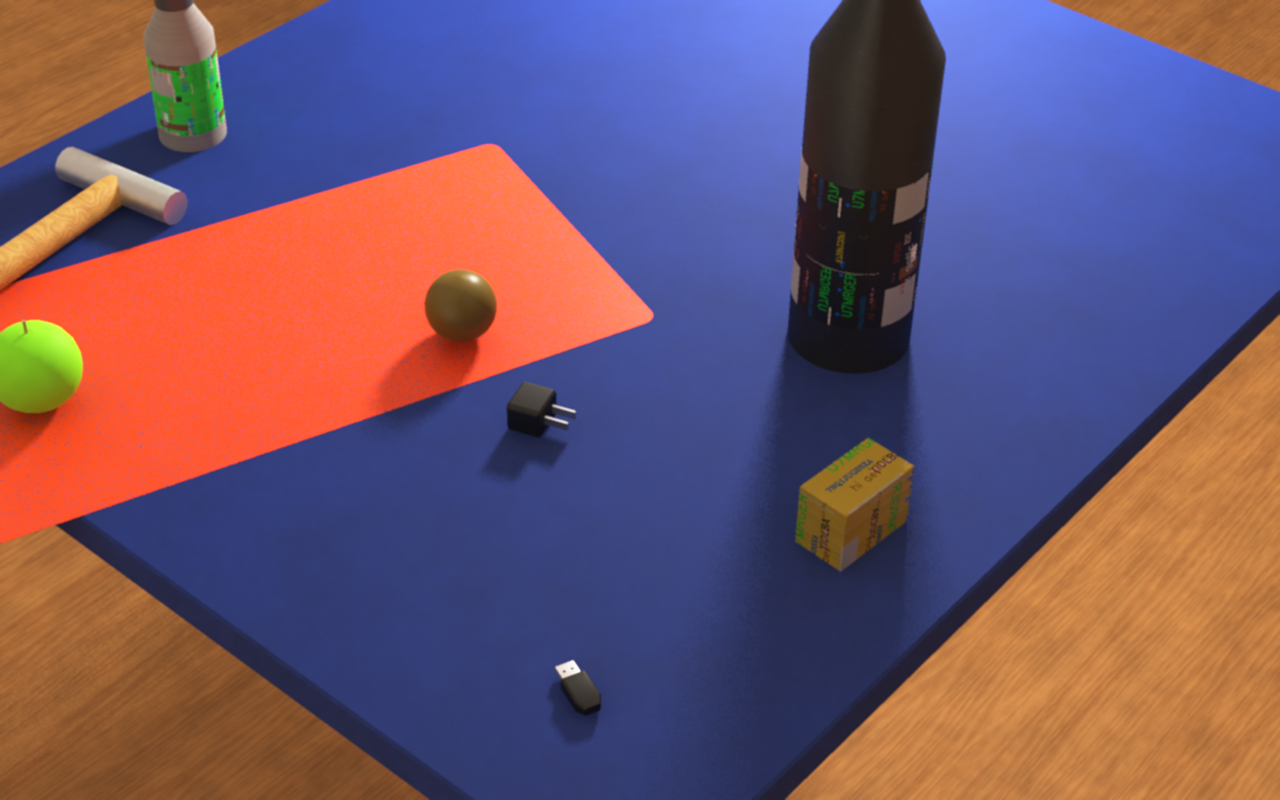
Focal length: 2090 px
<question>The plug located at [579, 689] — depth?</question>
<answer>4.0 ft</answer>
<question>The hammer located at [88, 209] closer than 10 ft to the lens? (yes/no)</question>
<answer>Yes</answer>
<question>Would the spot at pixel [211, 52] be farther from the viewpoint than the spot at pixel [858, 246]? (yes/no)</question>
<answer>Yes</answer>
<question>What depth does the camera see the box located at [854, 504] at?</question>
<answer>4.2 ft</answer>
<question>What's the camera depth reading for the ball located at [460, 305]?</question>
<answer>4.8 ft</answer>
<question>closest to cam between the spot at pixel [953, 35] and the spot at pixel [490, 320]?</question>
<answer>The spot at pixel [490, 320]</answer>
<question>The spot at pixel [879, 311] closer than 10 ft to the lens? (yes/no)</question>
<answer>Yes</answer>
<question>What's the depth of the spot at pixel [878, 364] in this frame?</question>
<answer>4.8 ft</answer>
